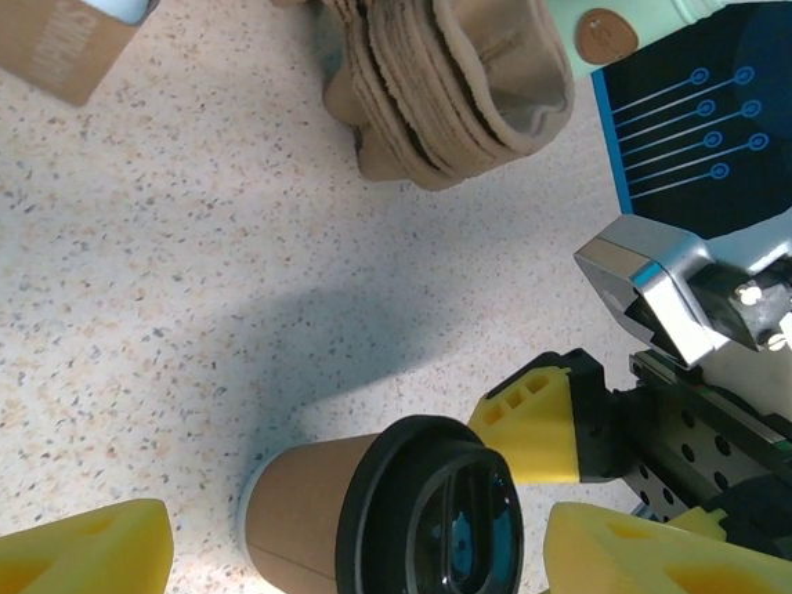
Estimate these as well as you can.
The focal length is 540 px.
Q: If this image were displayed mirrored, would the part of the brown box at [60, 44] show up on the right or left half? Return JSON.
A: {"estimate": "right"}
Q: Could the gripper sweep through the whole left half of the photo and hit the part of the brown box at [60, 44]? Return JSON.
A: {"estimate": "yes"}
